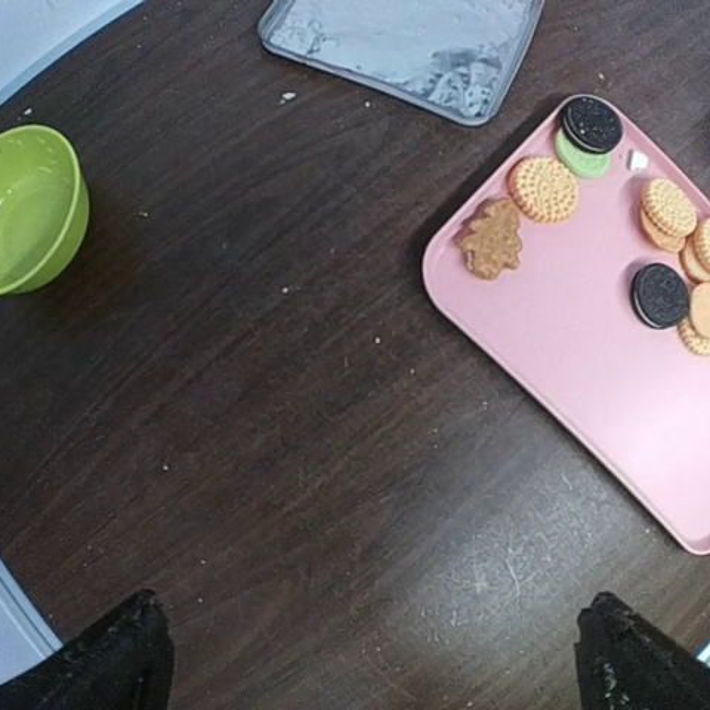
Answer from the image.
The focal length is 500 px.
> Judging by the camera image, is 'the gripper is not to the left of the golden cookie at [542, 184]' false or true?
False
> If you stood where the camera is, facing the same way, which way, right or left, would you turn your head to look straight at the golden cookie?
Right
